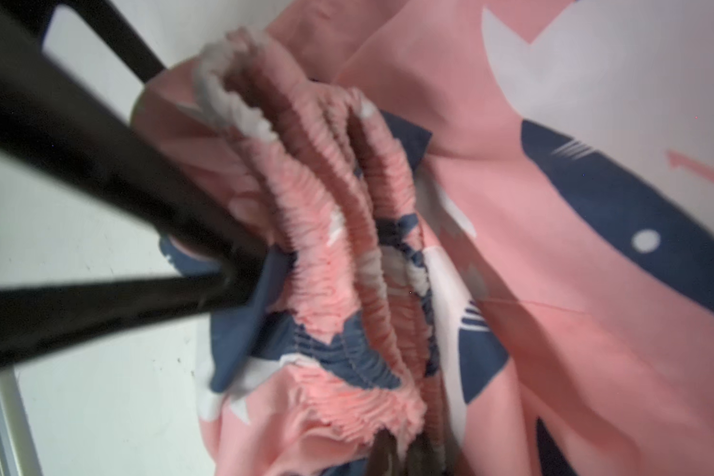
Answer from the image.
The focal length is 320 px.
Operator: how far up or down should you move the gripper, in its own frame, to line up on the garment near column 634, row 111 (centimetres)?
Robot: The gripper should go 8.3 cm up.
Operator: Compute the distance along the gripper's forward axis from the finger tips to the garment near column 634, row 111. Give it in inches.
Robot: Estimated 1.2 in.
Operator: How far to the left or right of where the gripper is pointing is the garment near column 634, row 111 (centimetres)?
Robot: It's 6.3 cm to the right.
